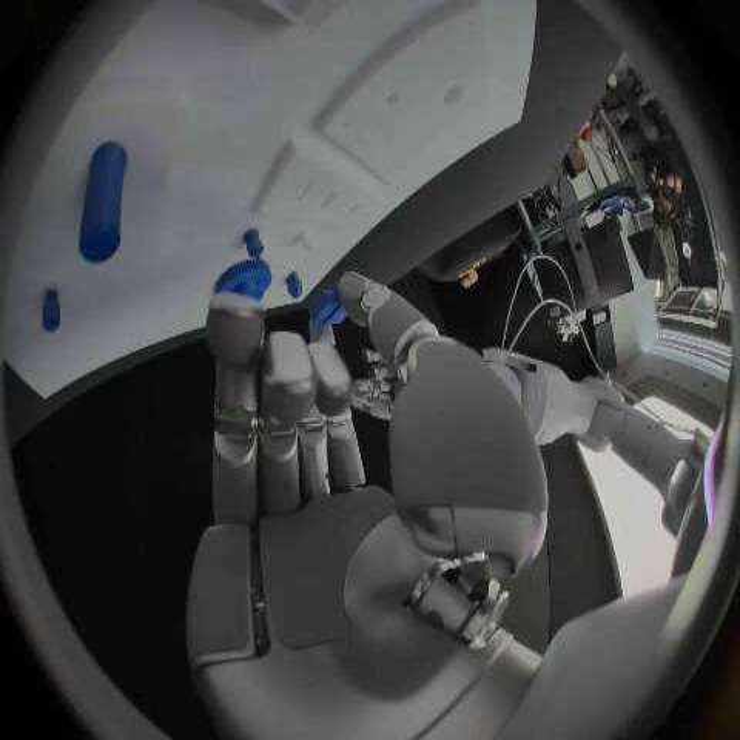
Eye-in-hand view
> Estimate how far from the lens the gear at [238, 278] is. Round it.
0.17 m.
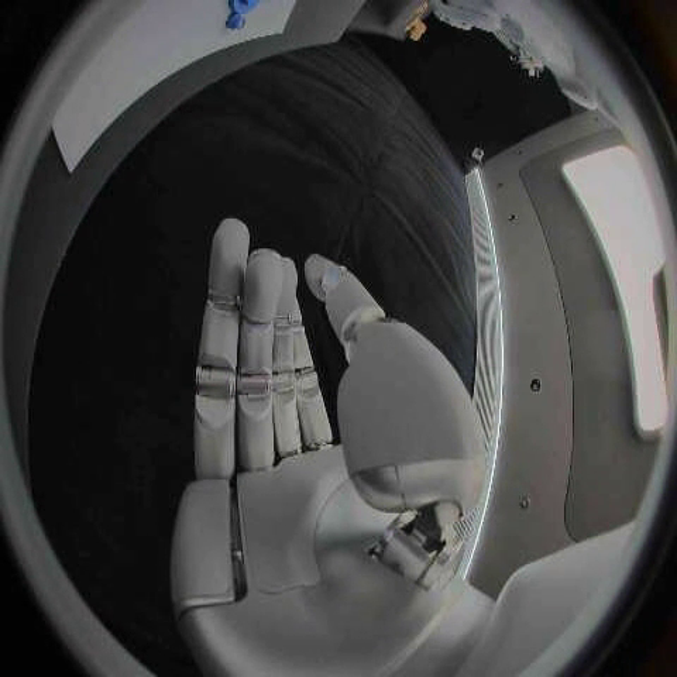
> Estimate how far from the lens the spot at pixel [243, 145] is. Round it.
0.55 m.
